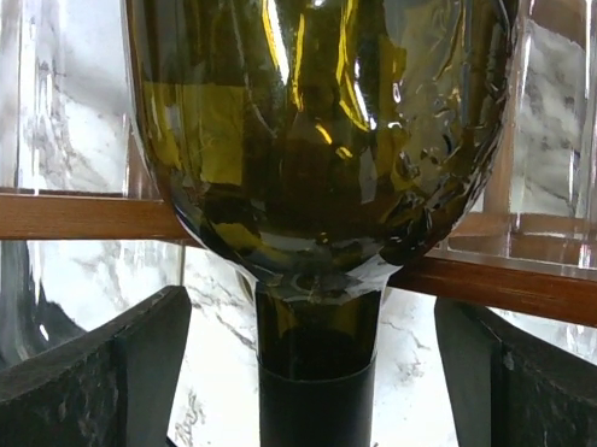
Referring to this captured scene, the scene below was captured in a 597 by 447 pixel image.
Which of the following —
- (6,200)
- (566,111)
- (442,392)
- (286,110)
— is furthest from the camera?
(442,392)

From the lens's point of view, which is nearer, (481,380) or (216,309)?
(481,380)

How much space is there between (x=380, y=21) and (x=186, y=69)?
0.100ft

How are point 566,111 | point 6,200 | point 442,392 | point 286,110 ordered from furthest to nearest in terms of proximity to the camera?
point 442,392
point 566,111
point 6,200
point 286,110

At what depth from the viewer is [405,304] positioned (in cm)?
31.2

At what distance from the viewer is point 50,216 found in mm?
107

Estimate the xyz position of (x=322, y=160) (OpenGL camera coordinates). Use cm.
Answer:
(0.4, 1.0, -8.1)

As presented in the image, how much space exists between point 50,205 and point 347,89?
66 mm

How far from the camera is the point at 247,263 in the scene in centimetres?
9.5

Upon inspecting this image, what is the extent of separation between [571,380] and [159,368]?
9.0cm

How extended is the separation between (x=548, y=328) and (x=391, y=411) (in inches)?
4.24

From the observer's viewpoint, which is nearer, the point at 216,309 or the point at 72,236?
the point at 72,236

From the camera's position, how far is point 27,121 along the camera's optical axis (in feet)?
1.073

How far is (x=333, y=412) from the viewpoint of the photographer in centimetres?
11.4

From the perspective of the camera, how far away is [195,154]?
8.7cm

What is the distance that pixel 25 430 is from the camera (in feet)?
0.236

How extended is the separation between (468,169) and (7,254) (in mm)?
321

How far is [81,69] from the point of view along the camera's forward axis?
0.324 metres

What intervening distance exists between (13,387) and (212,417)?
0.863ft

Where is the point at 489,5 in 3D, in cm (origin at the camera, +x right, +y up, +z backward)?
(3.1, 3.5, -8.2)

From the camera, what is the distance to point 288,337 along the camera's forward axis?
0.360 feet

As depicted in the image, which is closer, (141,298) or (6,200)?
(6,200)

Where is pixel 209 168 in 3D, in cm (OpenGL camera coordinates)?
(-1.4, 0.9, -8.6)
